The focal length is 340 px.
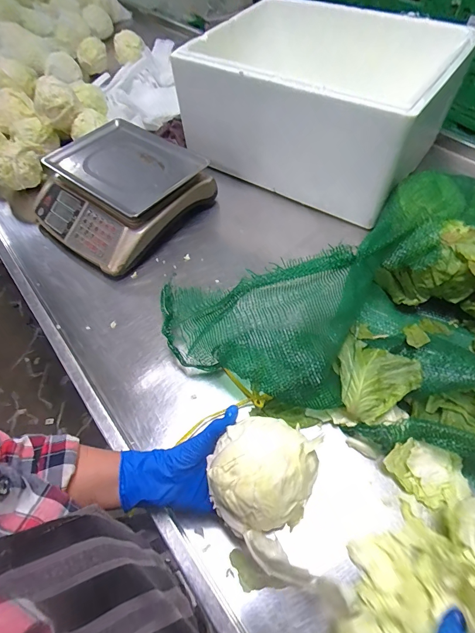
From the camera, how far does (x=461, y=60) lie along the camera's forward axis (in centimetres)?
67.3

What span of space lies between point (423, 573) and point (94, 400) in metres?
0.506

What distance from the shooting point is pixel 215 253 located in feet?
2.550

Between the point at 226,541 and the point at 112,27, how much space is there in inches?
75.30

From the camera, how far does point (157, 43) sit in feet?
3.793

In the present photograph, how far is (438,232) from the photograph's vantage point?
0.581 metres

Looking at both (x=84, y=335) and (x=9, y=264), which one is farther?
(x=9, y=264)

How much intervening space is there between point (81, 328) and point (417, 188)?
708 millimetres

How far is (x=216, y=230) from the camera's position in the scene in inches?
32.18

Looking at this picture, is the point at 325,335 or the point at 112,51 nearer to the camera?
the point at 325,335

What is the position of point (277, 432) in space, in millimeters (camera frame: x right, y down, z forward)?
(42, 120, 349)

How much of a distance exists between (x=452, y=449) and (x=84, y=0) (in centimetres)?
176.9

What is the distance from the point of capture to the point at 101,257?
723 millimetres

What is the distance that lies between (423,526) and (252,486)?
29.6 centimetres

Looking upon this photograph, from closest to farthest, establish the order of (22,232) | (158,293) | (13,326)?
(158,293) < (22,232) < (13,326)

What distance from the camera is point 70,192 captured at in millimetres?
742

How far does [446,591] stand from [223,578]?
0.264 metres

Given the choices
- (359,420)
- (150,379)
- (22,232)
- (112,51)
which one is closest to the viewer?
(359,420)

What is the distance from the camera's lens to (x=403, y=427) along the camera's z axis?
49.1 centimetres

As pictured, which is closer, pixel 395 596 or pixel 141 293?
pixel 395 596

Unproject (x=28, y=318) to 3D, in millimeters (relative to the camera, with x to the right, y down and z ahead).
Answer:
(-974, 11, 1559)

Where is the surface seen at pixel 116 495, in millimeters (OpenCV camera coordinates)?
(-133, 197, 370)

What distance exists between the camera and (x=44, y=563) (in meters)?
0.201
